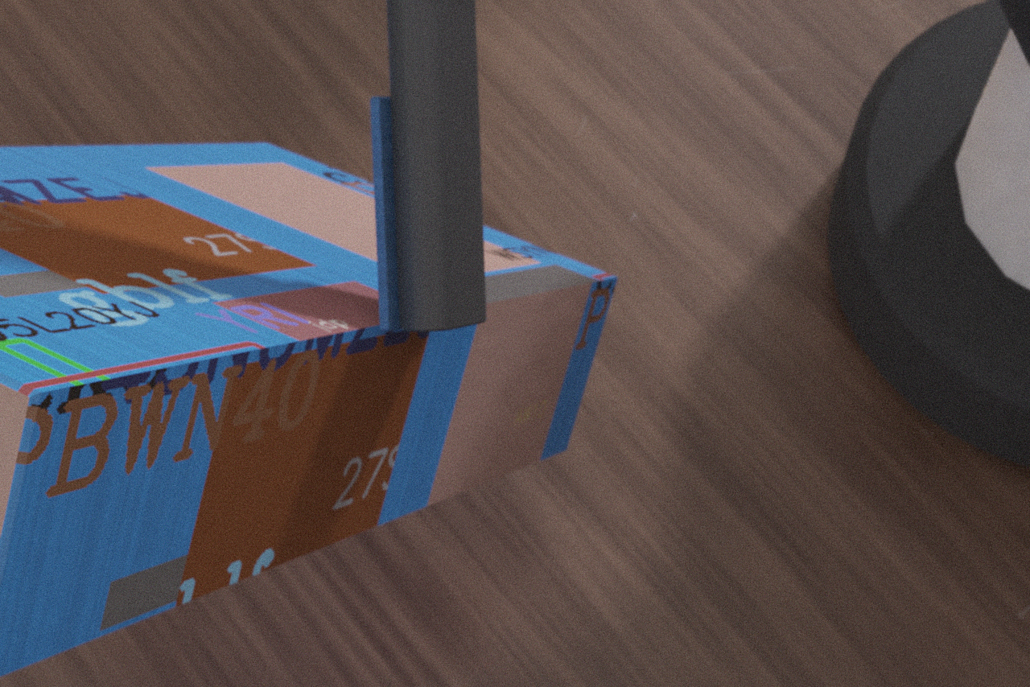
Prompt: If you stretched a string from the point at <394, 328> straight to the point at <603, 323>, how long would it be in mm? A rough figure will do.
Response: 88mm.

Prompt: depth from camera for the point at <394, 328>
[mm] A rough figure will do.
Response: 256mm.

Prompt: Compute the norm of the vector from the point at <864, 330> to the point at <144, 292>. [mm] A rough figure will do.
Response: 208mm.

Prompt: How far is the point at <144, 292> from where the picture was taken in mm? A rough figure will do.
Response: 238mm.

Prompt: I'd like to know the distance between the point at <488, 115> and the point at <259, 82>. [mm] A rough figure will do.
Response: 61mm.

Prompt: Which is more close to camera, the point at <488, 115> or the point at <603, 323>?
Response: The point at <603, 323>.

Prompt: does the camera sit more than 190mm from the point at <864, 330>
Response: Yes.

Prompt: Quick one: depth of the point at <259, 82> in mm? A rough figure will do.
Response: 441mm.

